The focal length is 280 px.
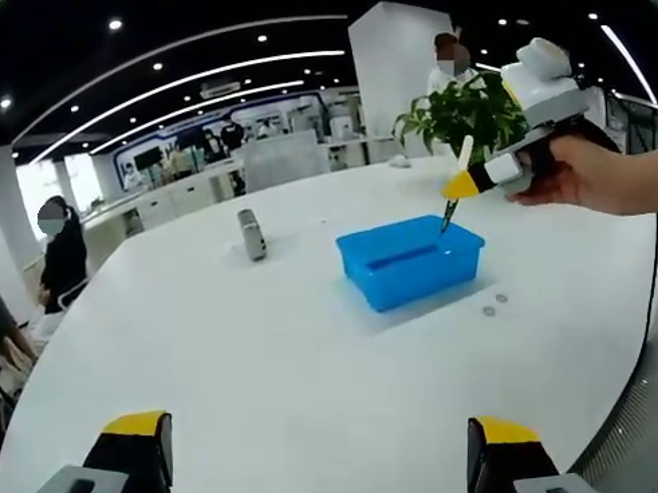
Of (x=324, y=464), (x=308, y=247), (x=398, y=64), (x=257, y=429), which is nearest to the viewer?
(x=324, y=464)

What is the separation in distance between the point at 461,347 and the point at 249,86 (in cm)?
570.4

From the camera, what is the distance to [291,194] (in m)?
0.90

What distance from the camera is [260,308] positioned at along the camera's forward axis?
0.36 m

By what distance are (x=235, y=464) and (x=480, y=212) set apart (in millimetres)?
608

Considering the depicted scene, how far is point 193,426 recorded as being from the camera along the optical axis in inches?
7.87

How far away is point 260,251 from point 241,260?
48mm

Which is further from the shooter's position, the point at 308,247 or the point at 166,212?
the point at 166,212

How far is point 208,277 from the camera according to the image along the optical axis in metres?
0.47

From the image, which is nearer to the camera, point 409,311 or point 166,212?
point 409,311

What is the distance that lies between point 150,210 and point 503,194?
2.71 m

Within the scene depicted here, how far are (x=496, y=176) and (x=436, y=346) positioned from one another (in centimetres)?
17.3

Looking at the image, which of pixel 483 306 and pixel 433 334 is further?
pixel 483 306

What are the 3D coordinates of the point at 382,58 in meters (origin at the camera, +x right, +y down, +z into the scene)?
(0.658, -2.329, 2.870)

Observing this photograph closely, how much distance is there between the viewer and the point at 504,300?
29.0 cm

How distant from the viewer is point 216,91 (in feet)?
14.73

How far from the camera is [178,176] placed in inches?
181.89

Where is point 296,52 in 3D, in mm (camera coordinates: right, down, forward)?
(-515, -3354, 4011)

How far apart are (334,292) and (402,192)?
1.544 ft

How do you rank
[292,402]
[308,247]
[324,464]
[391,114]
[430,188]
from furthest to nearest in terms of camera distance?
1. [391,114]
2. [430,188]
3. [308,247]
4. [292,402]
5. [324,464]

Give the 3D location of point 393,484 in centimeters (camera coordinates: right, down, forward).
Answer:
(4.6, 16.0, 13.9)

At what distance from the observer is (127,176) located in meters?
4.50

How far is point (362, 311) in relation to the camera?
32.2cm
